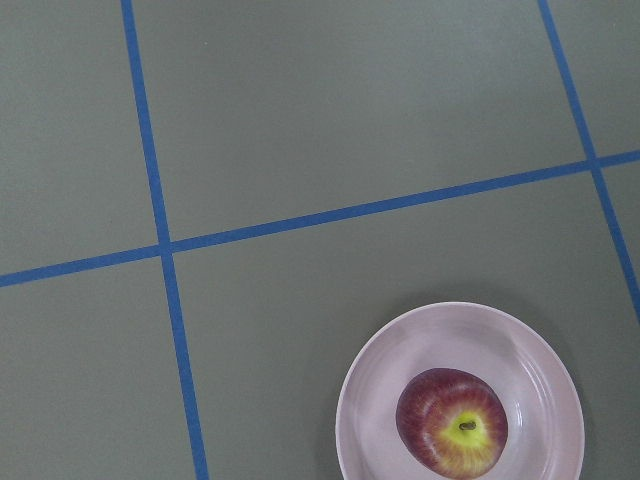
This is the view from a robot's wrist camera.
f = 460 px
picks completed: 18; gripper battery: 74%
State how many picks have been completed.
18 picks have been completed.
Distance of the apple at (452, 423) from the lens? Answer in m. Return JSON.
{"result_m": 0.322}
What distance is point (387, 408) from the camera at? Answer in m. Return JSON.
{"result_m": 0.385}
How much distance separates the camera from the plate at (545, 395)? Answer in m. Return JSON.
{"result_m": 0.384}
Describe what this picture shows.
A dark red apple with a yellow patch around its stem sits in a round pink dish on a grey surface marked with blue lines.
Camera-to-point (516, 124) range? Answer in m. Return JSON.
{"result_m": 0.437}
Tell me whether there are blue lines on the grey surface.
Yes, there are.
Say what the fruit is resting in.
A round pink dish.
